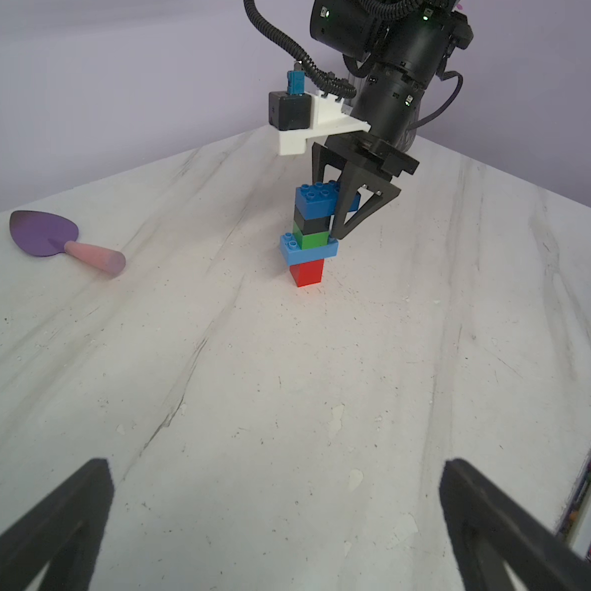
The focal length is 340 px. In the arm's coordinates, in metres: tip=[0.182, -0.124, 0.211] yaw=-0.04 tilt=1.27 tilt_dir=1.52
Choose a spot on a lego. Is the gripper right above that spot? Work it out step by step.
Lego: pixel (294, 253)
Going straight down, the gripper lands at: (276, 584)
Gap right in the picture ≈ 0.016 m
Gap up in the picture ≈ 0.268 m
Picture right, in the arm's axes = (cos(yaw), sin(yaw)) = (cos(-0.04), sin(-0.04)) = (0.999, -0.040)
Picture up, in the arm's axes = (-sin(yaw), cos(yaw)) = (0.040, 0.999)
Move = gap right * picture right + gap up * picture up = 0.016 * (0.999, -0.040) + 0.268 * (0.040, 0.999) = (0.027, 0.267) m
New position = tip + move = (0.182, -0.124) + (0.027, 0.267) = (0.209, 0.143) m
Distance to move = sqrt(0.027^2 + 0.267^2) = 0.268 m
Lined up (within 0.02 m)? 0.268 >= 0.02, so no
